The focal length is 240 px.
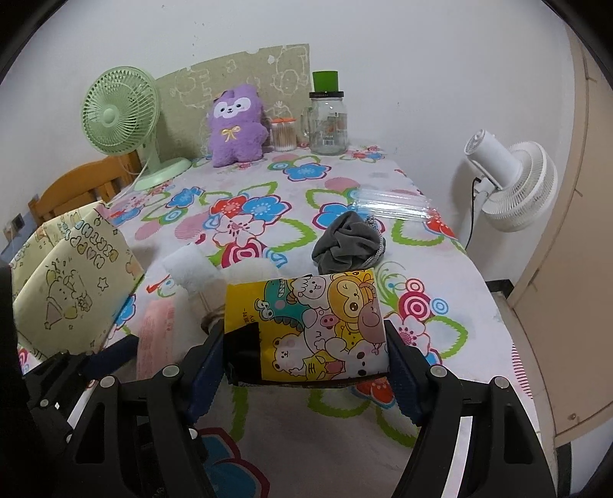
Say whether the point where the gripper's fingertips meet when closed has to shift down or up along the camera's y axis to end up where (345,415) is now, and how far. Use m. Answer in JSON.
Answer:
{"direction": "down", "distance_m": 0.051}

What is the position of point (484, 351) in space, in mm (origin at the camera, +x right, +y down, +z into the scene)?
(132, 66, 128)

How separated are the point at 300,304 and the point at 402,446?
101 millimetres

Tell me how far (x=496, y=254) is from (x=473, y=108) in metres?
0.679

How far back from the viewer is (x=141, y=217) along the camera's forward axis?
0.334m

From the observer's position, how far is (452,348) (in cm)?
13.6

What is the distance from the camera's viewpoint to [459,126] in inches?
19.40

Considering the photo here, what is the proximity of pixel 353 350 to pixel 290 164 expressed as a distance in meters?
0.408

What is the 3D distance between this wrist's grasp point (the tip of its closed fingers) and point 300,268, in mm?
85

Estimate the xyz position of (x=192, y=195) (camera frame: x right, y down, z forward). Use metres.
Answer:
(-0.194, -0.116, 0.367)

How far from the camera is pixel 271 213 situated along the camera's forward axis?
0.941 feet

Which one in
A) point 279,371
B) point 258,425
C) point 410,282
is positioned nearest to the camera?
point 279,371

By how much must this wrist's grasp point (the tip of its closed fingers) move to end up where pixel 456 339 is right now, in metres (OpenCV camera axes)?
(0.110, 0.020, 0.011)

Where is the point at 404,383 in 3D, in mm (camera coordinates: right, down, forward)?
(37, 44, 73)

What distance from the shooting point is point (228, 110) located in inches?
16.96

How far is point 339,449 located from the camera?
9.8 centimetres

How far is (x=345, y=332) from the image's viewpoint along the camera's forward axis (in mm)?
94

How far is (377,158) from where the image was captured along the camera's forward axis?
0.438 meters

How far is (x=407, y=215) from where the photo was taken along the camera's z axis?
0.869 ft

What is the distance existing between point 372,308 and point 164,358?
0.147m

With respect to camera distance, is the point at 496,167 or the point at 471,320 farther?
the point at 496,167

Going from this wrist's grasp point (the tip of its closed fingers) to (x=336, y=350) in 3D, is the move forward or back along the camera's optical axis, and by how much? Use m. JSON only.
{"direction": "back", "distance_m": 0.038}

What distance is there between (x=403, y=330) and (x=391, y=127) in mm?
580

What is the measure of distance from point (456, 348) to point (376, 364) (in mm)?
94

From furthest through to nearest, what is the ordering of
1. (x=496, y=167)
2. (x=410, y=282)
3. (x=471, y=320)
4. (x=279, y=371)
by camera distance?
(x=496, y=167)
(x=410, y=282)
(x=471, y=320)
(x=279, y=371)
